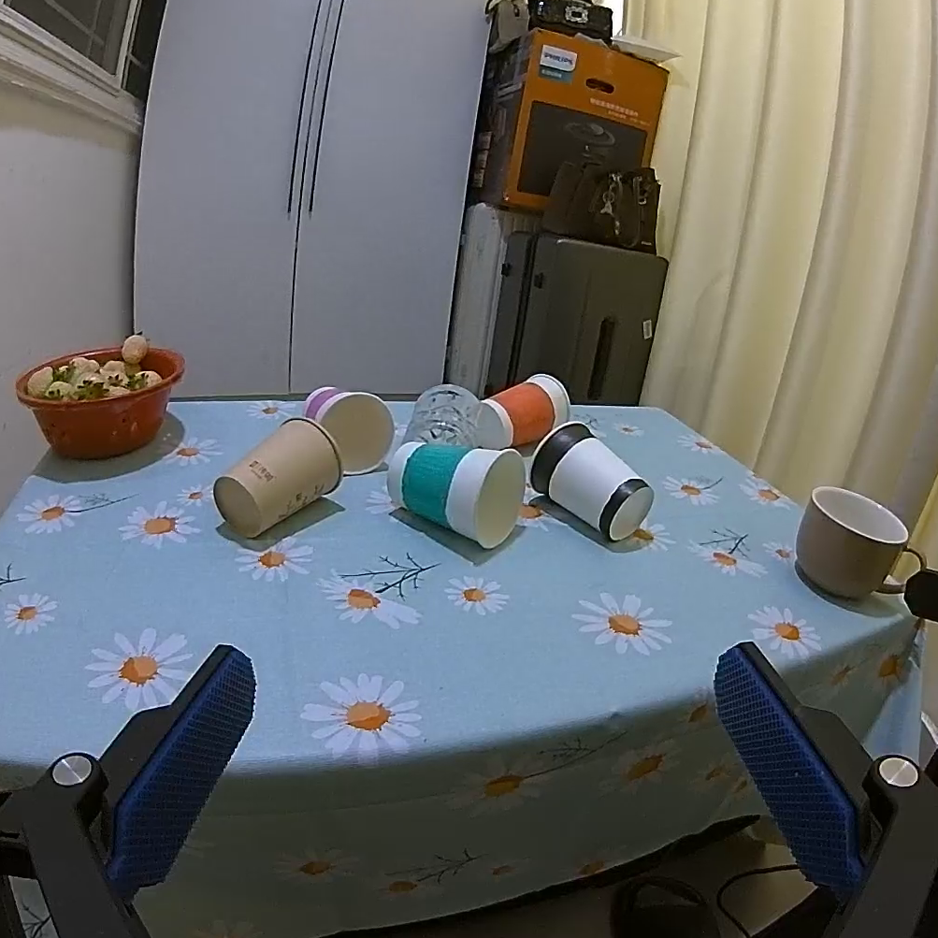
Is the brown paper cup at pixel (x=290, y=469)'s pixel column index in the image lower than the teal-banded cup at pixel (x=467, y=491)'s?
yes
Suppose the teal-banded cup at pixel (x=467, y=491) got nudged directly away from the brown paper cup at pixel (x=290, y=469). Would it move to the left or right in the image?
right
